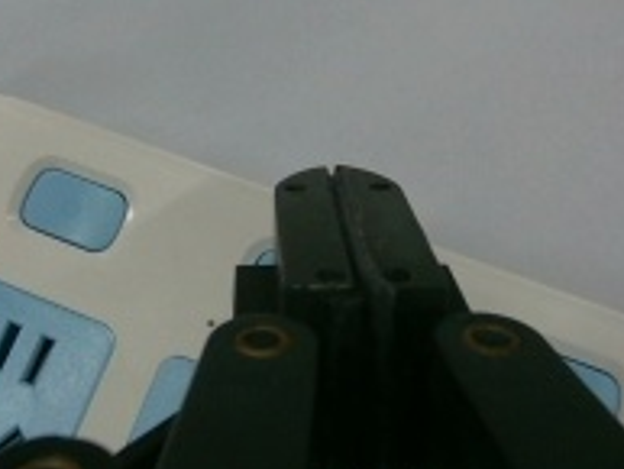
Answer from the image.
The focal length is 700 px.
Is the point at [502, 292] set back farther from the camera than the point at [586, 163]? -> Nope
The point at [525, 101]: more than 30 centimeters from the lens or not? -> Nope
At which pixel can you see a blue button, and how far away, in cm? Not visible? Then just say 'n/a'. -> [72, 208], 12 centimeters
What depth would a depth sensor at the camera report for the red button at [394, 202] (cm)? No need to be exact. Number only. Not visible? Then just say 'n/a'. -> n/a
